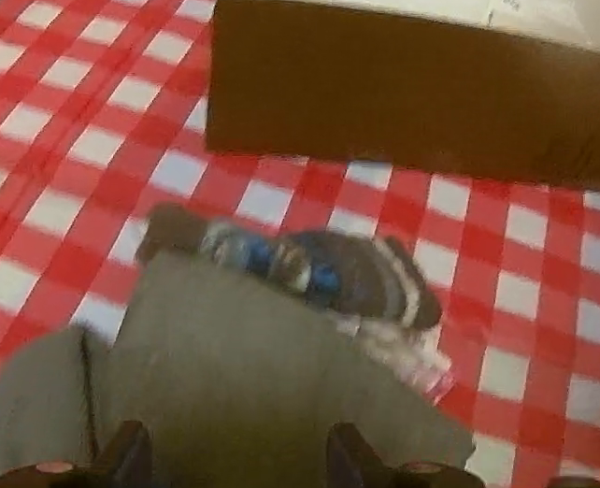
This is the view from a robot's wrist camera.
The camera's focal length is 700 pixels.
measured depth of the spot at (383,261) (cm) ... 35.0
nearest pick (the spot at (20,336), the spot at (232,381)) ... spot at (232,381)
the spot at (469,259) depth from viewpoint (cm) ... 41.2
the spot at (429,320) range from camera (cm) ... 33.0
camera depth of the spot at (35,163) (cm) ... 40.1
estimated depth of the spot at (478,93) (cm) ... 38.9
